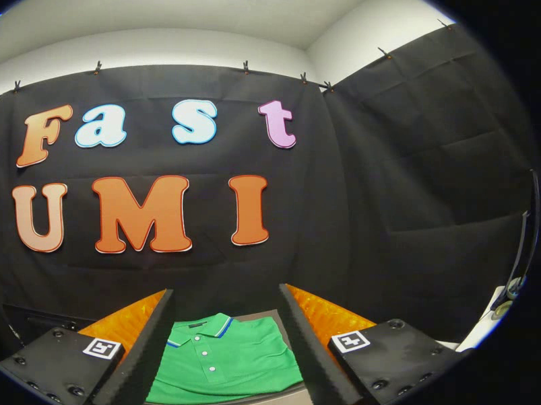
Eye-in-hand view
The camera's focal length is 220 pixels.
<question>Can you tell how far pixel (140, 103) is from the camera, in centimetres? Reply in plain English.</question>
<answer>Pixel (140, 103) appears at a camera distance of 78.8 centimetres.</answer>
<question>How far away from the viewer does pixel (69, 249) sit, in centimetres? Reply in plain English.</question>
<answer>The camera sees pixel (69, 249) at a depth of 56.9 centimetres.</answer>
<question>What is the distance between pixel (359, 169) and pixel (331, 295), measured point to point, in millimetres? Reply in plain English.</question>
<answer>Pixel (359, 169) and pixel (331, 295) are 770 millimetres apart.</answer>
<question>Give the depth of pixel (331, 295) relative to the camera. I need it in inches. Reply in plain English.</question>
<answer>Pixel (331, 295) has a depth from the camera of 40.9 inches.</answer>
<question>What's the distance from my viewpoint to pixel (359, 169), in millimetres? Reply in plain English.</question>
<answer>In camera coordinates, pixel (359, 169) has a depth of 1080 millimetres.</answer>
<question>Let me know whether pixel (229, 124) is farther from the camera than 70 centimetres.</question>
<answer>yes</answer>
